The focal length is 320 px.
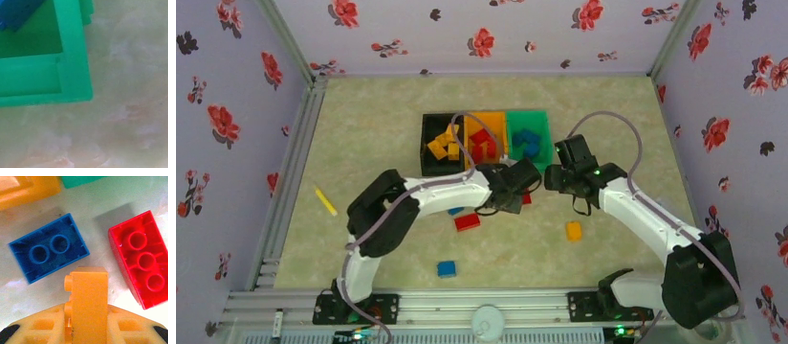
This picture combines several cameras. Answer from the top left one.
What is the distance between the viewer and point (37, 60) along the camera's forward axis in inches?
6.32

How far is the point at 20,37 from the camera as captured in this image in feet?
0.693

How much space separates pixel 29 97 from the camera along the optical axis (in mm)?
169

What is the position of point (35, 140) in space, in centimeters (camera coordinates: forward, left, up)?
(19.7, 3.0, -3.5)

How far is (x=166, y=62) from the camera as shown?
0.642 feet

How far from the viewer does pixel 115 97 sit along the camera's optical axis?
196mm

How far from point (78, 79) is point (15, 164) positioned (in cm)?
7.5

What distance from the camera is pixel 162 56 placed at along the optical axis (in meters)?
0.197

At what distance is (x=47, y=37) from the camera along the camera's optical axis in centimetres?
20.9

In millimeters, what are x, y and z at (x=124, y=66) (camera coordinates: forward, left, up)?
(199, -26, 10)

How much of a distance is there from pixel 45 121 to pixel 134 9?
9.0cm

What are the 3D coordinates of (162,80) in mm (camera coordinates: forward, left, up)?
(193, -48, 2)

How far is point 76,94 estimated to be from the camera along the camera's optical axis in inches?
6.56

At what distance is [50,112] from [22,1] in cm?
6.8

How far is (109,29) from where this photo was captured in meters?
0.206
